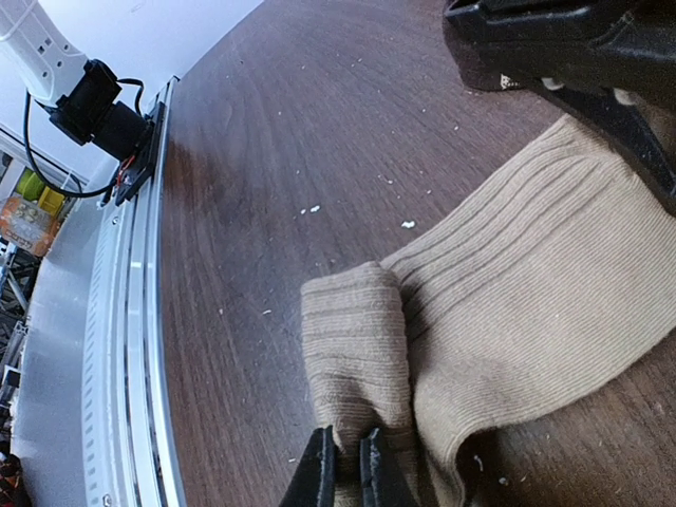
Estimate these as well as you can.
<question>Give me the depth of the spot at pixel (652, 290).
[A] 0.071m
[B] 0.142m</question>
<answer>A</answer>
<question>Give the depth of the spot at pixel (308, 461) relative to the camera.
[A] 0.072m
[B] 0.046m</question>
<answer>A</answer>
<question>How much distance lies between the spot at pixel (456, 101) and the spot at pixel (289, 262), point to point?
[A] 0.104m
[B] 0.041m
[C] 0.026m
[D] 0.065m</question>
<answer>A</answer>
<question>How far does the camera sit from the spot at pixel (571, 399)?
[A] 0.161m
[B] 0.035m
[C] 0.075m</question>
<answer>C</answer>
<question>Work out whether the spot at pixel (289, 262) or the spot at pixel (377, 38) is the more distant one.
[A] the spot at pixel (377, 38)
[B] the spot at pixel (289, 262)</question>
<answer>A</answer>
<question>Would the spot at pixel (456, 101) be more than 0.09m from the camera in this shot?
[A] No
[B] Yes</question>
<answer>B</answer>
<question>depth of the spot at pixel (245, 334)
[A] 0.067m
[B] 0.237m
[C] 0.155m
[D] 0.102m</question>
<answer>C</answer>
